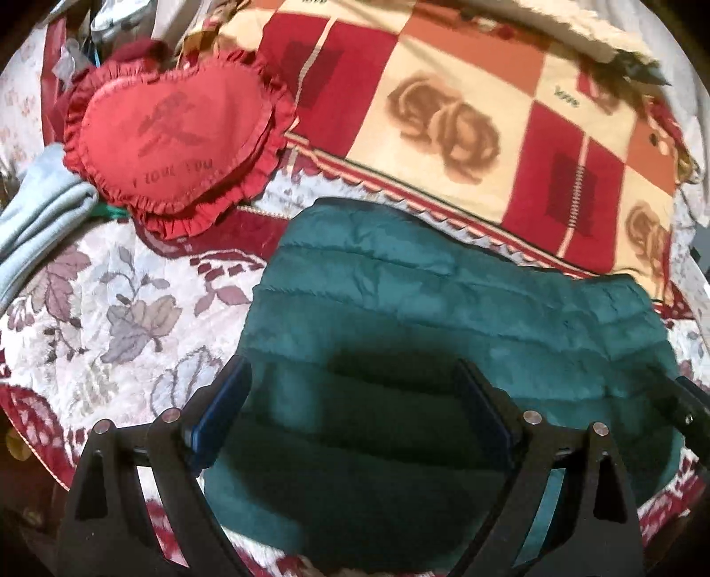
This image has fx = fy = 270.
Seen from the camera, the red heart-shaped ruffled cushion @ (173, 132) lies at a depth of 30.7 centimeters.
Depth-wise, of pixel (475, 399) and the dark green quilted puffer jacket @ (443, 337), the nearer is pixel (475, 399).
Measured in 3D, the distance from the dark green quilted puffer jacket @ (443, 337) to the red heart-shaped ruffled cushion @ (173, 132) is 45.7 centimeters.
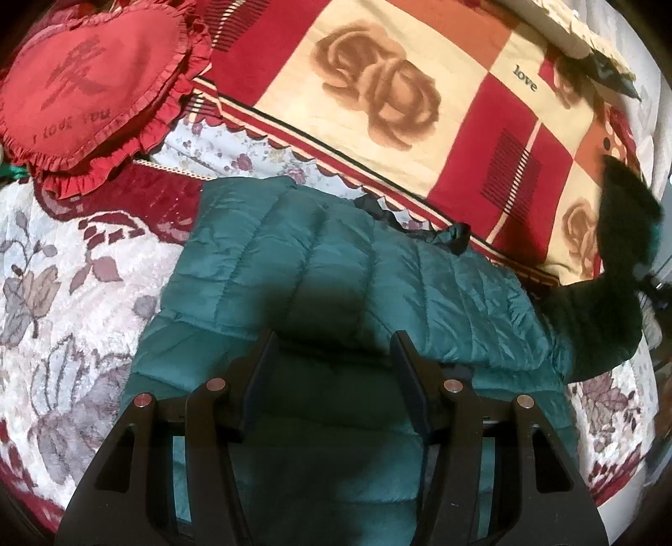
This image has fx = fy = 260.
Seen from the camera, pixel (297, 469) lies at a depth of 11.3 centimeters.
Depth-wise, of the dark green quilted puffer jacket @ (336, 269) and pixel (384, 201), the nearer is the dark green quilted puffer jacket @ (336, 269).
Measured in 3D, the distance from pixel (297, 469) to the dark green quilted puffer jacket @ (336, 269) is 13.9 centimeters.
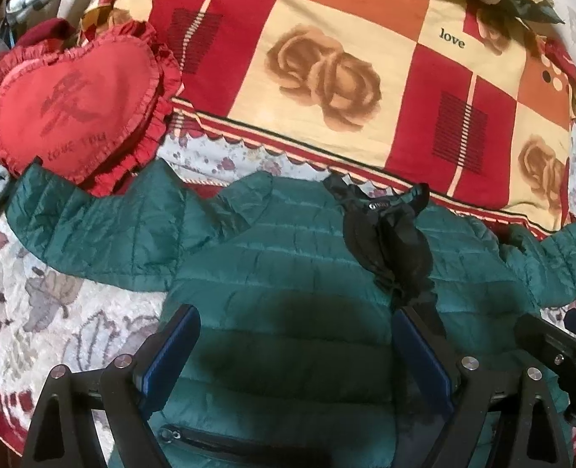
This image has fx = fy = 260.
Seen from the camera, pixel (114, 312) lies at a depth of 22.4 centimeters.
Depth-wise, of the green quilted jacket @ (299, 270) and pixel (426, 369), the nearer is pixel (426, 369).
Measured in 3D, the distance from pixel (353, 227) to the green quilted jacket @ (299, 270) is 10.5 centimeters.
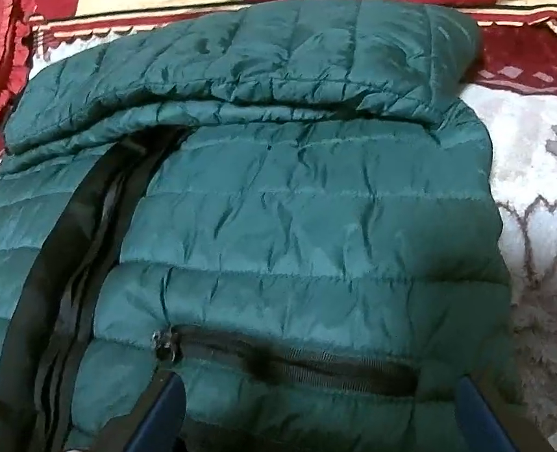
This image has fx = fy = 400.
Seen from the camera, the black pocket zipper @ (284, 364) lies at a depth of 15.3 centimeters.
Depth-wise, of pixel (491, 392) and pixel (13, 156), the nearer is pixel (491, 392).
Measured in 3D, the distance from pixel (126, 437) to pixel (13, 156) is 37.3 centimeters.
